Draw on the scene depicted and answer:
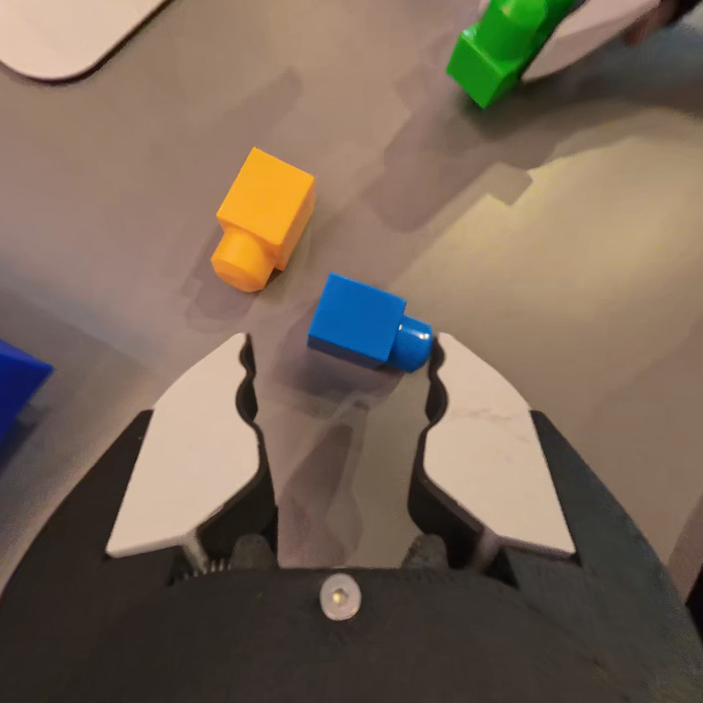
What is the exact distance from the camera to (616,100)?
0.233 meters

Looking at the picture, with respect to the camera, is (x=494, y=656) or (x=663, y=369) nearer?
(x=494, y=656)

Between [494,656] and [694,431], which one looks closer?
[494,656]

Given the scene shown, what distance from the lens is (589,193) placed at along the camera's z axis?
21.9 centimetres

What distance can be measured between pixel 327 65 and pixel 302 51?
0.016 metres

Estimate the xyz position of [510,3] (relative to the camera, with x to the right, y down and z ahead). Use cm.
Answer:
(7.1, -15.5, 16.0)

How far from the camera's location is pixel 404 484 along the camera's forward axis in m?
0.174

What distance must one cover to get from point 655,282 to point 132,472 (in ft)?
0.935

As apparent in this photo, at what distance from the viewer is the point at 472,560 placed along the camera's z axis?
0.210 ft

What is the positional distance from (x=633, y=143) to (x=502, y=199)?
0.104m

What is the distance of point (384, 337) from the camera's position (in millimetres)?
152

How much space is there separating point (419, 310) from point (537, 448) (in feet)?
0.398

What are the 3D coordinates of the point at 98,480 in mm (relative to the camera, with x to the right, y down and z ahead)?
(-53, 27, 67)

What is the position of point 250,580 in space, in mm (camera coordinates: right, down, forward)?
(-15, 35, 49)

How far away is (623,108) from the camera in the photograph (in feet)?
0.763

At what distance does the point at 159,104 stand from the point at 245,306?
122 mm

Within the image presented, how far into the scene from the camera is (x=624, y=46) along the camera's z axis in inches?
9.47

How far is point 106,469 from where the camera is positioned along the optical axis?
70mm

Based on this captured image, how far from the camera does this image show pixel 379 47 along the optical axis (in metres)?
0.212

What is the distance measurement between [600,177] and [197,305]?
0.257 metres

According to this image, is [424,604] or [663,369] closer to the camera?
[424,604]
